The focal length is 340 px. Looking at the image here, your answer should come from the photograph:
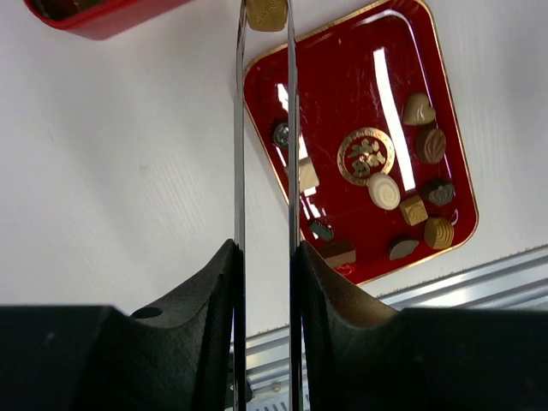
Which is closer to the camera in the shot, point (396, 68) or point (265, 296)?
point (396, 68)

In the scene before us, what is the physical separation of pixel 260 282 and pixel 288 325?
0.065m

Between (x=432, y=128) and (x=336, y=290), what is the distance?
261mm

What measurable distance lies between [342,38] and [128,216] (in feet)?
0.838

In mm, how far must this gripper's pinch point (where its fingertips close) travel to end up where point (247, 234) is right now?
194

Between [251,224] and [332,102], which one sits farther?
[251,224]

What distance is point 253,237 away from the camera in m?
0.343

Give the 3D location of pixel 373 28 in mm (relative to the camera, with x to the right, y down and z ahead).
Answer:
(84, -151, 281)

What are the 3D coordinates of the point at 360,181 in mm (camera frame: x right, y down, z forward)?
(83, -25, 326)

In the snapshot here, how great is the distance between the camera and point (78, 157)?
12.12 inches

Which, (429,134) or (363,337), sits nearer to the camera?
(363,337)

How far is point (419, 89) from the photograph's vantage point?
11.77 inches

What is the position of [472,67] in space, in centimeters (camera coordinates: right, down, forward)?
(17.6, -12.5, 29.7)

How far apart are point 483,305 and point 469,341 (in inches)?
16.84

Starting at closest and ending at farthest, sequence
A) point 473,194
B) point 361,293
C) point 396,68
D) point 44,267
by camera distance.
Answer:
point 361,293, point 396,68, point 473,194, point 44,267

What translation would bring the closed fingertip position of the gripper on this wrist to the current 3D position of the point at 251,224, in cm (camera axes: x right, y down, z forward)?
(-2.0, -0.1, 18.9)

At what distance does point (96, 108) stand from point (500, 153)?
0.381 meters

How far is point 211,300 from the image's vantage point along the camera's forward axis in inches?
3.25

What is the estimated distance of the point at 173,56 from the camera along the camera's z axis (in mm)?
284

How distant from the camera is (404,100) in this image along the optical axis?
302mm

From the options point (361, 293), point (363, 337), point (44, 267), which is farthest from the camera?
point (44, 267)

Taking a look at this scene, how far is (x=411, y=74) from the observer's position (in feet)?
0.967

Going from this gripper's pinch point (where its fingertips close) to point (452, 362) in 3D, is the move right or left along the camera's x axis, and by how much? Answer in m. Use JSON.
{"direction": "right", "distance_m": 0.020}

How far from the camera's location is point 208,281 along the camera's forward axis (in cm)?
9.6

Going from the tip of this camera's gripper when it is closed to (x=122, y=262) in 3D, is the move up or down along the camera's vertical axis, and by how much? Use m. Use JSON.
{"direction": "down", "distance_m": 0.039}

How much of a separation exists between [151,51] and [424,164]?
267mm

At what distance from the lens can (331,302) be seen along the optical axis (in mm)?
79
